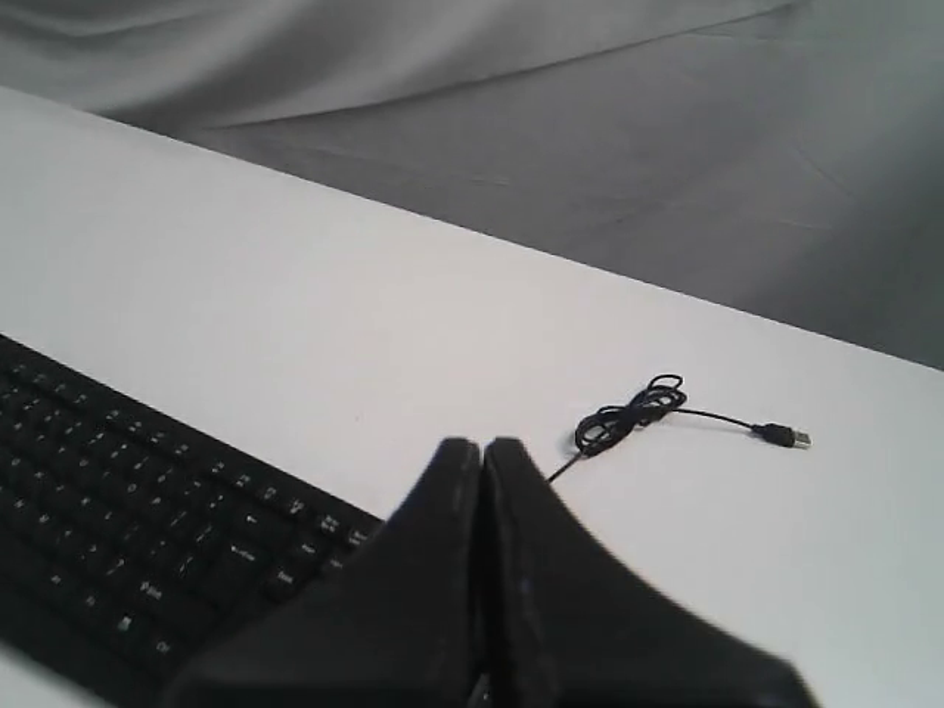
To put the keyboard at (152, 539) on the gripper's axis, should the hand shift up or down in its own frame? down
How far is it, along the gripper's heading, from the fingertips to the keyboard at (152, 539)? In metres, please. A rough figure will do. 0.23 m
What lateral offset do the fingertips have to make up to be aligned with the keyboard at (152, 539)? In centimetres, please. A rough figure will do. left 17 cm
